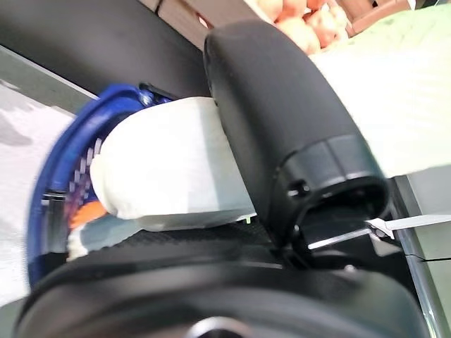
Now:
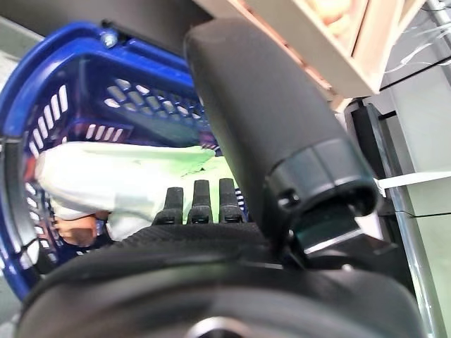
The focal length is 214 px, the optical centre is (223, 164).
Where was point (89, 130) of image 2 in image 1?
hidden
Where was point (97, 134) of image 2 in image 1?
hidden
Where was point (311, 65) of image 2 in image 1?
hidden
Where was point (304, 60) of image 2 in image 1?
hidden
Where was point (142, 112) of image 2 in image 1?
hidden
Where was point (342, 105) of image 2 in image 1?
hidden
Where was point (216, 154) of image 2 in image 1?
hidden
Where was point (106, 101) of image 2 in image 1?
hidden
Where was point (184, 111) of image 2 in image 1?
hidden
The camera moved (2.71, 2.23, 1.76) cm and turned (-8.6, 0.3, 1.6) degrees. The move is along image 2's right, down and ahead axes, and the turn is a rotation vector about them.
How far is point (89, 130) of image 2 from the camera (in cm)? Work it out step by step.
Same point in image 1: hidden, so can't triangulate
Depth ≈ 37.0 cm
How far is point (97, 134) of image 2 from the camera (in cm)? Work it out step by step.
Same point in image 1: hidden, so can't triangulate
Depth ≈ 39.0 cm
